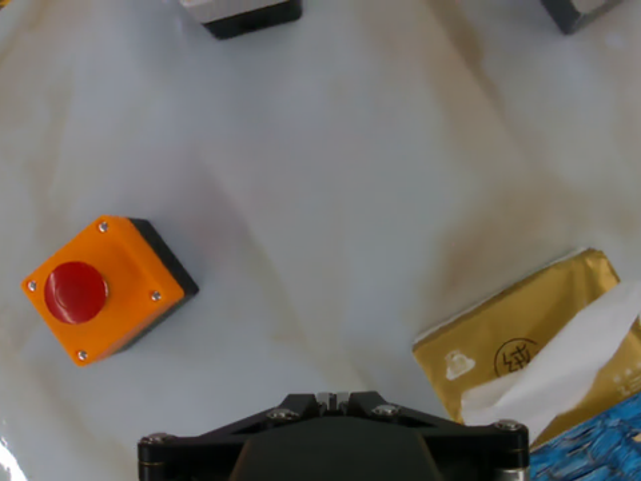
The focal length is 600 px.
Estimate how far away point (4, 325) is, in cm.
48.5
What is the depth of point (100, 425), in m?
0.47
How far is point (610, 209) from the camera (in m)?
0.42
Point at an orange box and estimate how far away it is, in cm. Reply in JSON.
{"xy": [114, 282], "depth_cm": 40.3}
